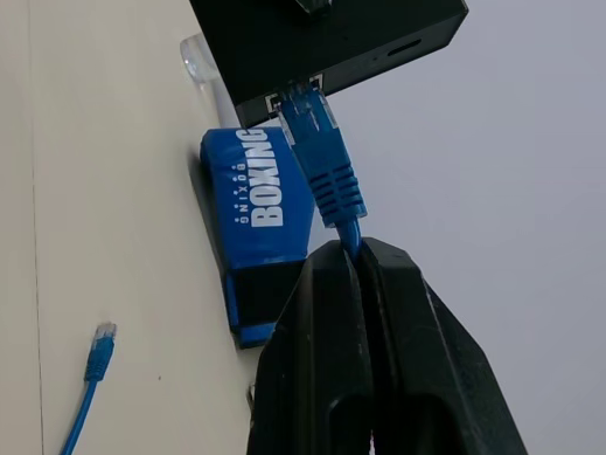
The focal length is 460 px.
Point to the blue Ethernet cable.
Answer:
(329,171)

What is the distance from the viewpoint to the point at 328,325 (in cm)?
6.6

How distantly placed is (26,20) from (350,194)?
35.4 cm

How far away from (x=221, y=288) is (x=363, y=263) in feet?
1.609

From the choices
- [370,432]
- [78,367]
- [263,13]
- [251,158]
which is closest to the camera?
[370,432]

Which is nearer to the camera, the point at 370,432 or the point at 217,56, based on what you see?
the point at 370,432

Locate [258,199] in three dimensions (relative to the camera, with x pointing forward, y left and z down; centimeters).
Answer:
(53.1, 5.1, -3.2)

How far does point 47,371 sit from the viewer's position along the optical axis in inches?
9.97

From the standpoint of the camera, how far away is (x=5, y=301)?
0.244m

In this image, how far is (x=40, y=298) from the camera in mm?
267

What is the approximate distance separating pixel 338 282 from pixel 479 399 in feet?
0.085

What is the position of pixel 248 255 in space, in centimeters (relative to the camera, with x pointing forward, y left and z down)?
(53.9, 6.4, 3.2)

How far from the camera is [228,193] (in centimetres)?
52.5

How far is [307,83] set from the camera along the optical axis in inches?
3.93

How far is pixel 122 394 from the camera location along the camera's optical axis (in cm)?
30.1

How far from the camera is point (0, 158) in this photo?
27.2 cm

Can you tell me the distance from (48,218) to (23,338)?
0.272 feet

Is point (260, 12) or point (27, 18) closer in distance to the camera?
point (260, 12)
